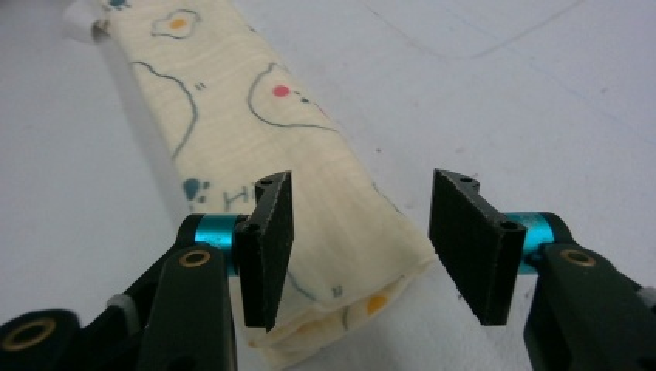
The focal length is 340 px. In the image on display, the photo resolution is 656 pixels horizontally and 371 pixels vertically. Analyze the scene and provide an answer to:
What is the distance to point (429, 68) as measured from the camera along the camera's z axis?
0.184 meters

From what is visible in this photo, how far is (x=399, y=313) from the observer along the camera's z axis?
123 mm

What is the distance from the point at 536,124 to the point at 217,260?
0.160m

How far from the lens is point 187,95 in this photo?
17.2 cm

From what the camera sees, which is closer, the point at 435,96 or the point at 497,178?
the point at 497,178

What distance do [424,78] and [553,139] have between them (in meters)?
0.069

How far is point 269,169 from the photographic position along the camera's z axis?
0.417 ft

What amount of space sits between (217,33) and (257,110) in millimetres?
68

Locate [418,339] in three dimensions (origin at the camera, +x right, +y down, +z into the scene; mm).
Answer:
(32, 54, 118)

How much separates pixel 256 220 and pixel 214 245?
11 millimetres

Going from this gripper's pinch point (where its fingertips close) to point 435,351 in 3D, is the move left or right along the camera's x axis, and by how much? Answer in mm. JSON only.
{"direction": "right", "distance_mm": 29}

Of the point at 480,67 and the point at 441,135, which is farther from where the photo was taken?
the point at 480,67

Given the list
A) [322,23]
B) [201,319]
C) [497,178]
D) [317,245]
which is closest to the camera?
[201,319]

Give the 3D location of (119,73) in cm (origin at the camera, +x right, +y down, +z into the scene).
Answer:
(-13.0, -7.1, 20.9)

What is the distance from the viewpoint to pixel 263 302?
0.223ft

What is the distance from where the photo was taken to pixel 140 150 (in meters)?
0.174

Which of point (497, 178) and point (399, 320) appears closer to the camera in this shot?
point (399, 320)

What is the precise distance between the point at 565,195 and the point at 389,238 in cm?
9.4

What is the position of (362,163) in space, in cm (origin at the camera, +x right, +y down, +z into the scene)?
(1.7, -1.1, 15.7)

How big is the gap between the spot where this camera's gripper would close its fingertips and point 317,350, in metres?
0.049

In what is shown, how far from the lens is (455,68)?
0.601 feet

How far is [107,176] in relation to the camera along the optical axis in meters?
0.167

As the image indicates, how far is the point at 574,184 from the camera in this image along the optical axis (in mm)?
143

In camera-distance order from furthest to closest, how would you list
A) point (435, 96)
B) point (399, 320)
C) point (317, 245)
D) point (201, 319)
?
point (435, 96), point (399, 320), point (317, 245), point (201, 319)

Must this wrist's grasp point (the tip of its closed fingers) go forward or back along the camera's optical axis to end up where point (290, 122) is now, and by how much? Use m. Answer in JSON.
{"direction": "forward", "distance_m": 0.028}

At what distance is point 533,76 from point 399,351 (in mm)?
154

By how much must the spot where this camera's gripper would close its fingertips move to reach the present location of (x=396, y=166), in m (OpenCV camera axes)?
(0.023, -0.018, 0.043)
